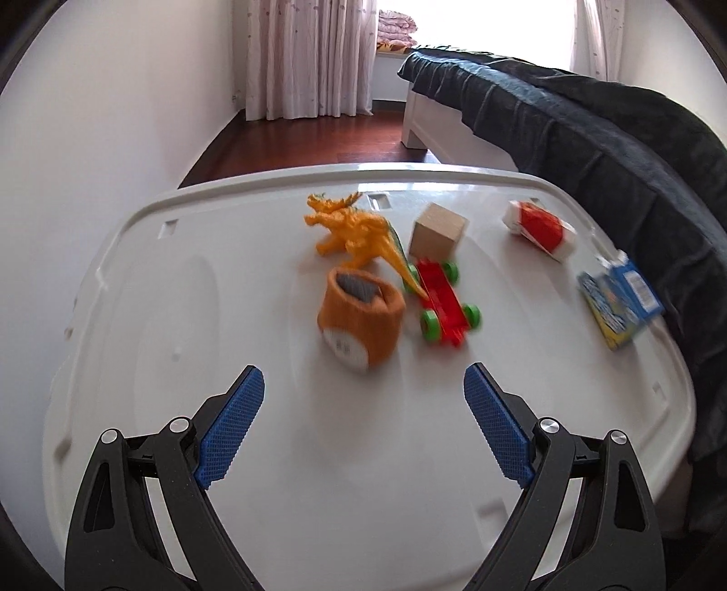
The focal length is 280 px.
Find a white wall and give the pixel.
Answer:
[91,159]

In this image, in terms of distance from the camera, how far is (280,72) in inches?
47.76

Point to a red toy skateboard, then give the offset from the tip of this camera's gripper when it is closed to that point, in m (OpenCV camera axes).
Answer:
(443, 302), offset (0.051, -0.030, 0.048)

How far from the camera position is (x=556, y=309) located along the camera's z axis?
20.4 cm

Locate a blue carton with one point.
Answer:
(620,302)

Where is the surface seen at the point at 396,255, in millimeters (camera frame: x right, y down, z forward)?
(20, -27, 183)

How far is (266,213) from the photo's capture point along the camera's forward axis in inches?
9.83

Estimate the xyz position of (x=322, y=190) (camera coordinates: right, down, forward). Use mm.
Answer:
(-45, -111, 280)

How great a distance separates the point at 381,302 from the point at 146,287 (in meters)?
0.199

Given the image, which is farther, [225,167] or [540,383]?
[225,167]

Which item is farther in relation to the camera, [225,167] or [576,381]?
[225,167]

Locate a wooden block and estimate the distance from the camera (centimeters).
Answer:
(437, 230), 19.7 centimeters

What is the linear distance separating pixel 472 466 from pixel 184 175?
115.1 cm

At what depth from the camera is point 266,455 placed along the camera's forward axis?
0.412 ft

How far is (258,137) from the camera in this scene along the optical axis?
1.317 m

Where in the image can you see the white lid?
(181,318)

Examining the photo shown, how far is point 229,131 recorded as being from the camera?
1242 millimetres

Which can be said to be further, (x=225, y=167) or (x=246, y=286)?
(x=225, y=167)

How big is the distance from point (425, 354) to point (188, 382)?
0.503 feet

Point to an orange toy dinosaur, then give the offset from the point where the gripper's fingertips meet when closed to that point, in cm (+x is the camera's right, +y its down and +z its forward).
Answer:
(354, 230), offset (-0.7, -8.0, 6.0)

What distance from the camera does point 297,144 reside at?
124.4 cm

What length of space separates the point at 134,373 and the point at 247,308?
10.1cm

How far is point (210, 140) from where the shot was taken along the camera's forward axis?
3.361ft
